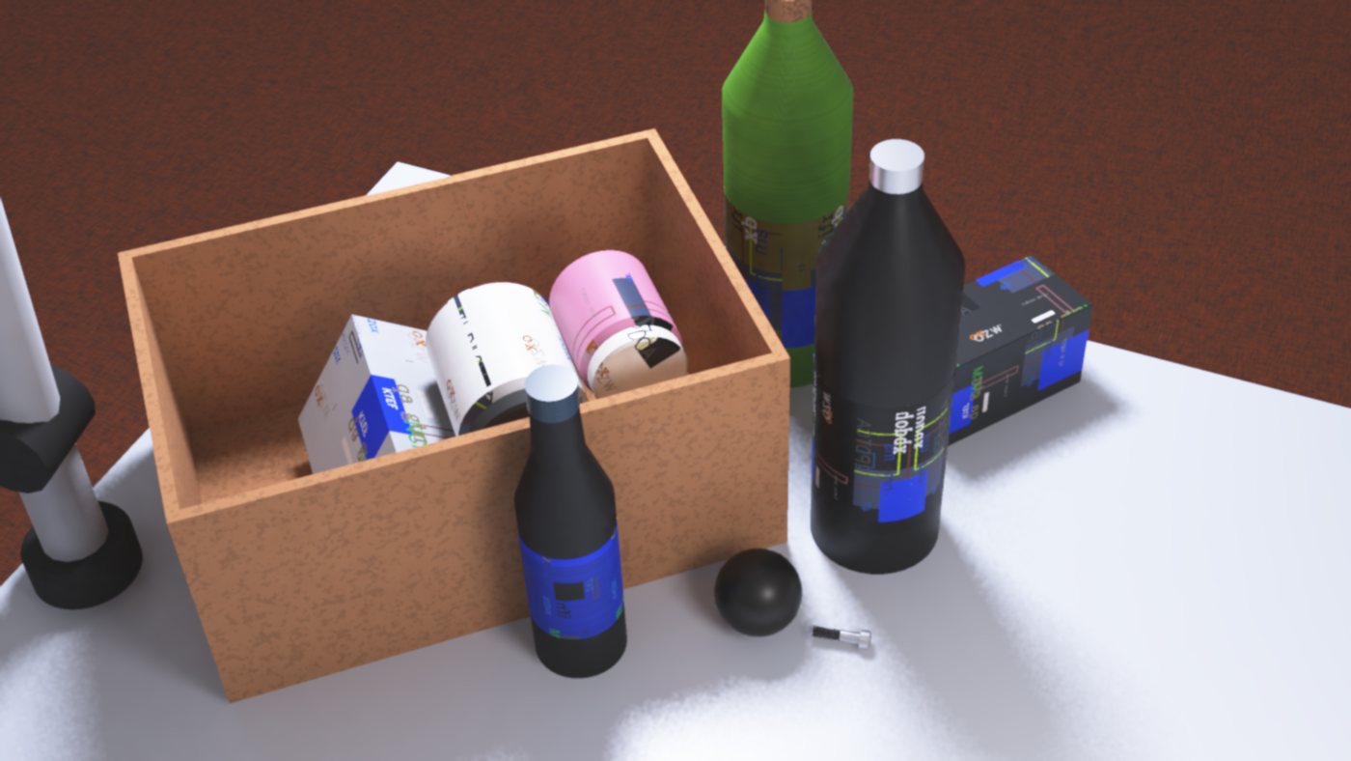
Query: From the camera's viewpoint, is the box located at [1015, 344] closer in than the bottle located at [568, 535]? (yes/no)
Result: No
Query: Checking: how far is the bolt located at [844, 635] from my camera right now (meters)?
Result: About 1.1 m
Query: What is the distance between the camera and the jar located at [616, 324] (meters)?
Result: About 1.1 m
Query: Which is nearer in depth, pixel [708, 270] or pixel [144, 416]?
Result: Pixel [708, 270]
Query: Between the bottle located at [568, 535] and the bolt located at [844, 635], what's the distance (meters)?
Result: About 0.2 m
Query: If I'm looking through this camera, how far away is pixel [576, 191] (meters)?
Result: About 1.3 m
